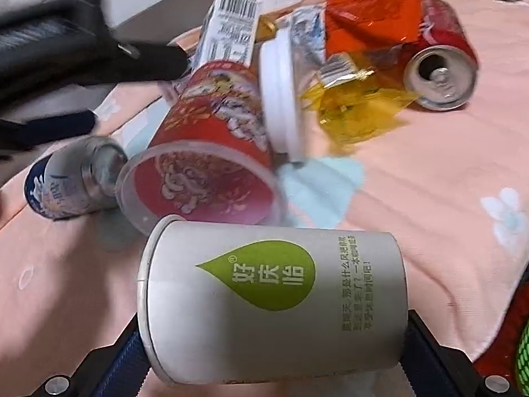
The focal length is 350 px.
Question: Could you tell me the width of the white paper cup located at (232, 303)? Answer in a sentence.
Answer: I'd put it at 4.9 cm.

Question: The white paper cup located at (232, 303) and the red can located at (439, 65): distance? Answer in a sentence.
Answer: They're about 21.4 cm apart.

Question: Order the white paper cup located at (232, 303) and the red can located at (439, 65) by distance to the camera: which is closest? Tell me briefly.
Answer: Should be the white paper cup.

